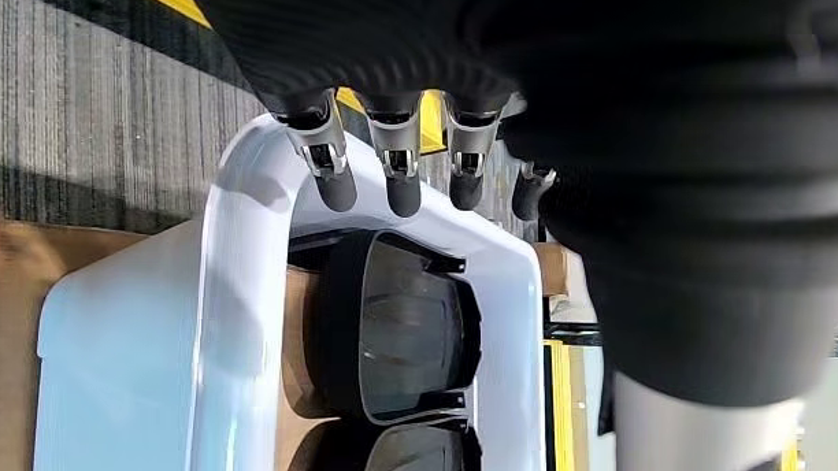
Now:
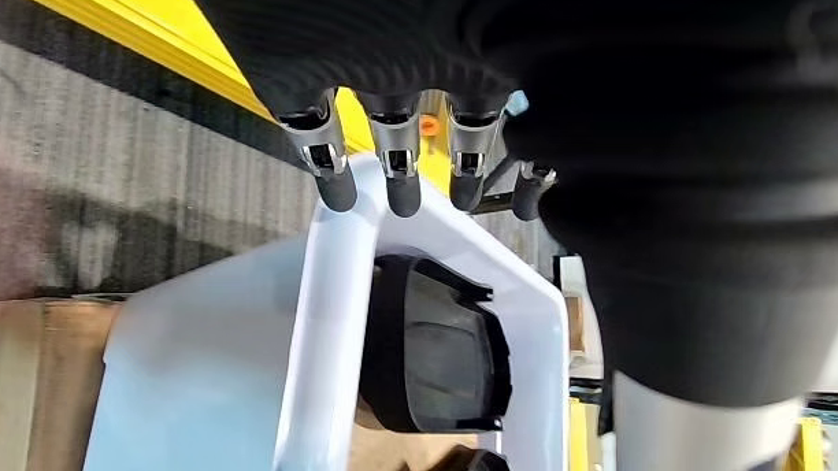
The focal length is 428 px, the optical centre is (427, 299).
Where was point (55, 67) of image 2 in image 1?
out of view
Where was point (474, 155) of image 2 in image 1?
on the gripper
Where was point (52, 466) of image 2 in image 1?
out of view
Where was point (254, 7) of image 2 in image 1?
on the gripper
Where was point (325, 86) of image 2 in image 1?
on the gripper
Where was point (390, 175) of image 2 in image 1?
on the gripper
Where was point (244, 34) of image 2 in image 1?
on the gripper
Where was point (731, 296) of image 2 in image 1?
on the gripper
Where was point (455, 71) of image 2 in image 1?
on the gripper
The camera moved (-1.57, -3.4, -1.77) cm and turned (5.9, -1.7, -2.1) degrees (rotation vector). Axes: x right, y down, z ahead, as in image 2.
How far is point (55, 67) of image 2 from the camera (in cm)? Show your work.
In image 1: out of view, so can't triangulate
Estimated depth ≈ 44.9 cm
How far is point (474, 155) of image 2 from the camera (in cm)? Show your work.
In image 1: it moves with the camera, so can't triangulate
Estimated depth ≈ 14.7 cm
